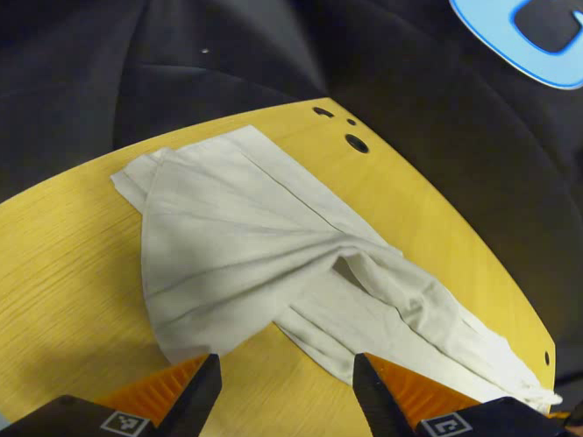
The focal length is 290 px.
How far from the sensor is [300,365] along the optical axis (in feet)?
0.627

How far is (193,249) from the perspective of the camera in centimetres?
20.6

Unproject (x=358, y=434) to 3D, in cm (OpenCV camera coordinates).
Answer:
(5.7, 20.5, 16.3)

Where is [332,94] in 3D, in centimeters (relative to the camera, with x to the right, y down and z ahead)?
(10.0, -34.4, 61.6)

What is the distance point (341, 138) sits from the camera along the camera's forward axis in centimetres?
49.1

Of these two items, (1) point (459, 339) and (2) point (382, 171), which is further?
(2) point (382, 171)

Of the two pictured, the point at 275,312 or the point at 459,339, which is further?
the point at 459,339

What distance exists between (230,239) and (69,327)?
0.488 ft

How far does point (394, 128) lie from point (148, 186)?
20.96 inches

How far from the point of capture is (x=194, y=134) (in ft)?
0.986

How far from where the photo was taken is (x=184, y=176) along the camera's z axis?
0.249 metres

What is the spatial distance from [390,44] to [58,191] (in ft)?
1.905

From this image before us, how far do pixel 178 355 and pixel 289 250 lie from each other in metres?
0.137

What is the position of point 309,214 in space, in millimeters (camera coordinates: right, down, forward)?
(20, -4, 299)

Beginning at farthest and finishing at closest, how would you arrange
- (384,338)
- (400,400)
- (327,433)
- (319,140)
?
(319,140), (384,338), (327,433), (400,400)

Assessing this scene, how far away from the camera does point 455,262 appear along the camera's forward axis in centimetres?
41.3

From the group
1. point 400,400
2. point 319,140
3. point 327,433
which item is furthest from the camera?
point 319,140

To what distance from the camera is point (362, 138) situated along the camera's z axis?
548 millimetres

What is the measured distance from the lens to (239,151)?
12.37 inches

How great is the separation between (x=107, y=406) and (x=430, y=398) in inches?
4.93

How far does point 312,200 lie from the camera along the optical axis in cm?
31.9

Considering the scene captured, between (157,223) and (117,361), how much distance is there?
0.406 ft

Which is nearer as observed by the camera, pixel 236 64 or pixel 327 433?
pixel 327 433
